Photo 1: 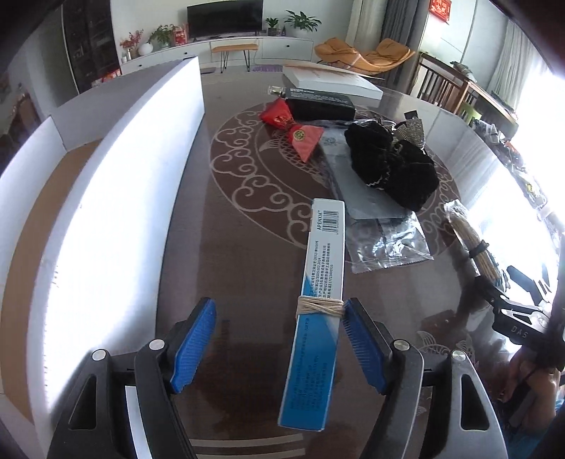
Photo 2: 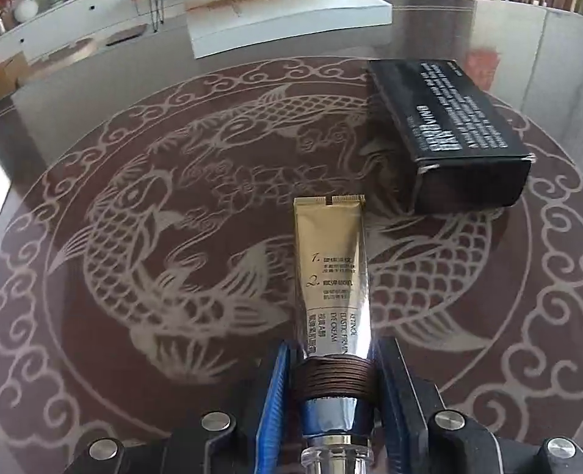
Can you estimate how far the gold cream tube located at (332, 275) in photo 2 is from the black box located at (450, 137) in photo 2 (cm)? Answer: 8.5
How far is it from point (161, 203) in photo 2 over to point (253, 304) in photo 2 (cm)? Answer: 8.2
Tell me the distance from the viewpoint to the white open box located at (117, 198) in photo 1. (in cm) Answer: 9.5
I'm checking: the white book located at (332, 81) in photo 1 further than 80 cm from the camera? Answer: No
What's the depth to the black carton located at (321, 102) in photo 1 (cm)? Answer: 25.1
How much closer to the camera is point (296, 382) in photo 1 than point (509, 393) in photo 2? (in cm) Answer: 2.1
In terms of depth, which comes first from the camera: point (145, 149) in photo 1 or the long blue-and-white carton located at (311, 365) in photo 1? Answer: long blue-and-white carton located at (311, 365) in photo 1
